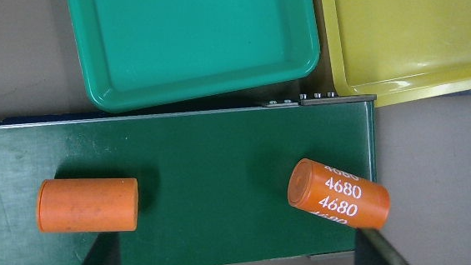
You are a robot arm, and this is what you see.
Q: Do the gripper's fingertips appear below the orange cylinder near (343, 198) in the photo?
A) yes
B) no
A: A
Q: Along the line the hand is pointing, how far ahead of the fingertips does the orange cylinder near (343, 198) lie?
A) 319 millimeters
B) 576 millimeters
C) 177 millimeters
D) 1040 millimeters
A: C
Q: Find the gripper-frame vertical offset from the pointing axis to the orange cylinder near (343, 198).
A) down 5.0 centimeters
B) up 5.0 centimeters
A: A
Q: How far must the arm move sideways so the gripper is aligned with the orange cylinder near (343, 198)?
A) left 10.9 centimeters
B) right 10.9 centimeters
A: B
